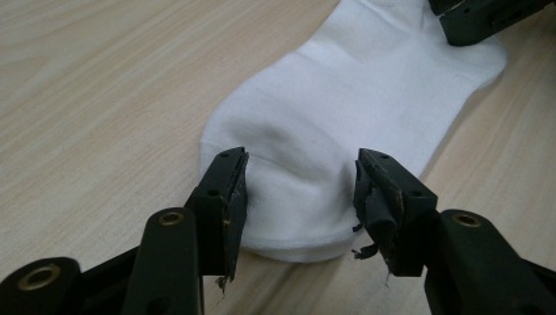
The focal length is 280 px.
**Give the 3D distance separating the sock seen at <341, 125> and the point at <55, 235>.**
11.5 cm

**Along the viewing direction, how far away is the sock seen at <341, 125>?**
11.9 cm

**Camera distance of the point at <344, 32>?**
15.0 cm

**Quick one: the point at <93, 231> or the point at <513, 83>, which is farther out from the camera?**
The point at <513, 83>

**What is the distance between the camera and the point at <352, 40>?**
14.9 cm

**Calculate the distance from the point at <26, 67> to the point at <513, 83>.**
25.1 cm

